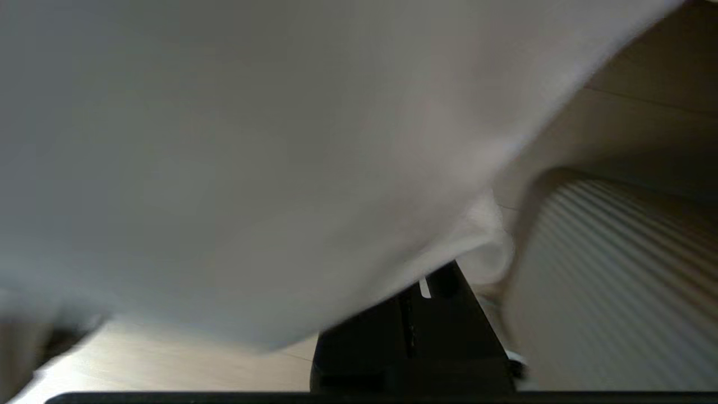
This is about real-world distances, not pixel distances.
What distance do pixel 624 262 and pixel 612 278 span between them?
0.02 metres

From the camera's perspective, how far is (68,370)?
33.96 inches

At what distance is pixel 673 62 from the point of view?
509 mm

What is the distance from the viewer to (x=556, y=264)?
1.536 ft

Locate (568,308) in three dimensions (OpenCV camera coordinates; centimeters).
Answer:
(24.1, 12.1, 41.9)

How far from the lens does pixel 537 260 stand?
52.0 cm

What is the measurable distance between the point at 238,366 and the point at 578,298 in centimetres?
67.7

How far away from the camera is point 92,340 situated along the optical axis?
2.663ft

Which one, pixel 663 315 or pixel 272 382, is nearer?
pixel 663 315

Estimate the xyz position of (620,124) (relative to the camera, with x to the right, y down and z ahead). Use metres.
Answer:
(0.392, -0.120, 0.545)

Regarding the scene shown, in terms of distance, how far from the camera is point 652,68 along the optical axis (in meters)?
0.52

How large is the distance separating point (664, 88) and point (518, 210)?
0.26 metres

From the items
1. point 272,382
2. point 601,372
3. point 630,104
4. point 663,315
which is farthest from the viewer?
point 272,382

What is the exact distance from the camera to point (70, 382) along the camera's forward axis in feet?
2.86

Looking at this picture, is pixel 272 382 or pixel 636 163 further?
pixel 272 382

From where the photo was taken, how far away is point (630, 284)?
331 mm

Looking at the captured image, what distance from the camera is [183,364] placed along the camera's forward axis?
80.4 centimetres

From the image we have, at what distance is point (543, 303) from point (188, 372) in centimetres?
75.0

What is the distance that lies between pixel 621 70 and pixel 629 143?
4.36 inches

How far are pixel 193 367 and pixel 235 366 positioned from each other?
10.4cm

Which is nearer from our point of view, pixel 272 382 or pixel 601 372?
pixel 601 372

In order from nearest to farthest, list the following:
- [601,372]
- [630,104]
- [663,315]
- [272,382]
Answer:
[663,315]
[601,372]
[630,104]
[272,382]

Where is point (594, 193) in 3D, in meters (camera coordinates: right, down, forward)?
(0.280, -0.012, 0.433)
